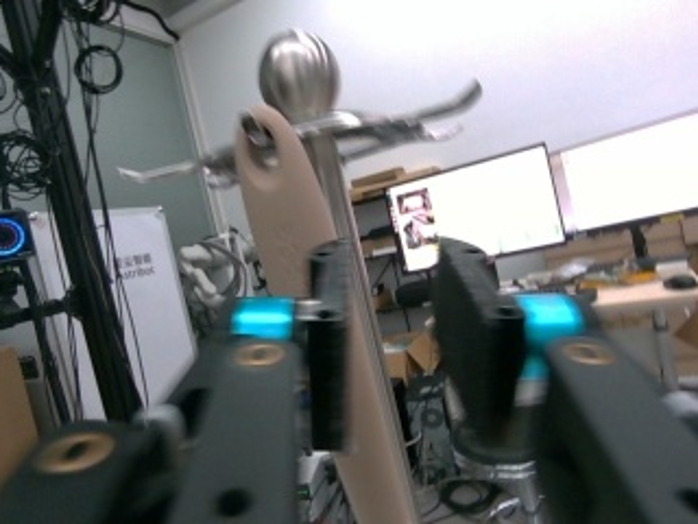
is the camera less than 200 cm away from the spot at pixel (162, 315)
No
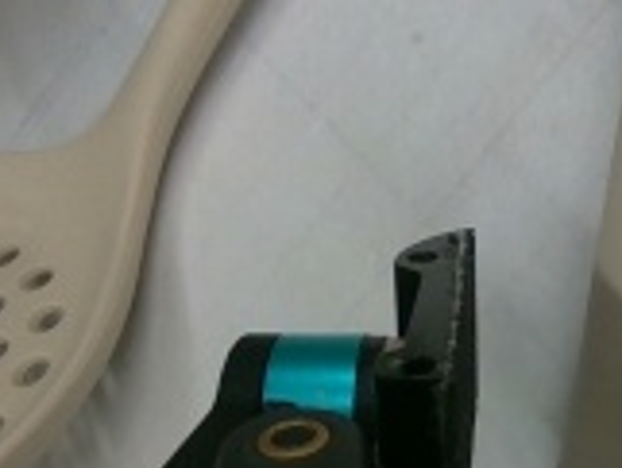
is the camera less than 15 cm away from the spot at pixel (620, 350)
Yes
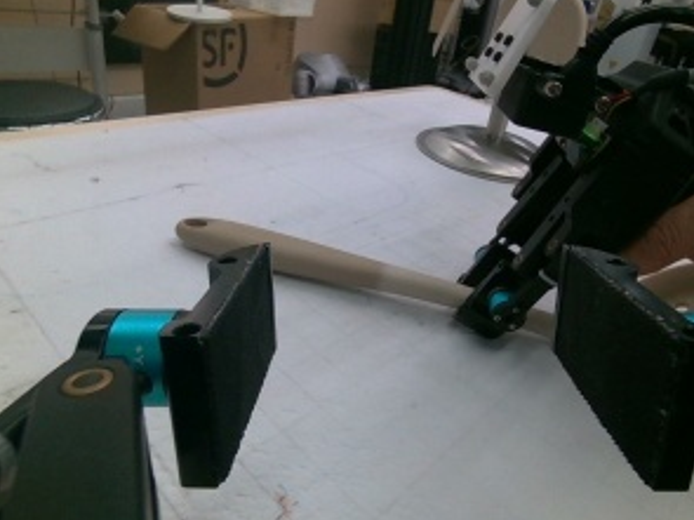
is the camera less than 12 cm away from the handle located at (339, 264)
No
